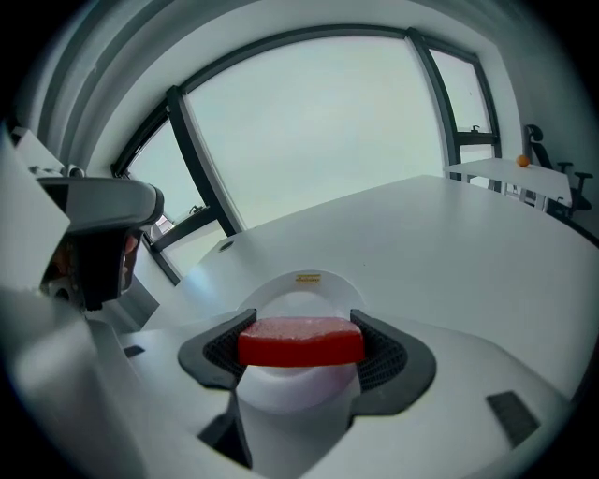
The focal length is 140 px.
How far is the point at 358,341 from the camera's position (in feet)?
0.223

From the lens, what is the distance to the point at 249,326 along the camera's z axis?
8.3 centimetres

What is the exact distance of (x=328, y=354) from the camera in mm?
65

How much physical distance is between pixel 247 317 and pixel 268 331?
0.72 inches

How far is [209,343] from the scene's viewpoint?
0.168ft

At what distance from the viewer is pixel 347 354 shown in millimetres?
64

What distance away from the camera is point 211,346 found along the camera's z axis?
0.052 m

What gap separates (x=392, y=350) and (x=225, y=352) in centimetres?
8.8

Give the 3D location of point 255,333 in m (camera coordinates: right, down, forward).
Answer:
(-0.028, 0.057, 0.073)

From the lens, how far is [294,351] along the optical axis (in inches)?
2.57

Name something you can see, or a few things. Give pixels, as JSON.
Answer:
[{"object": "white plate", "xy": [306, 289]}]

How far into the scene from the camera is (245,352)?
65mm

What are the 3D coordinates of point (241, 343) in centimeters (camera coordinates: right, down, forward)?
(-3.5, 6.1, 6.7)
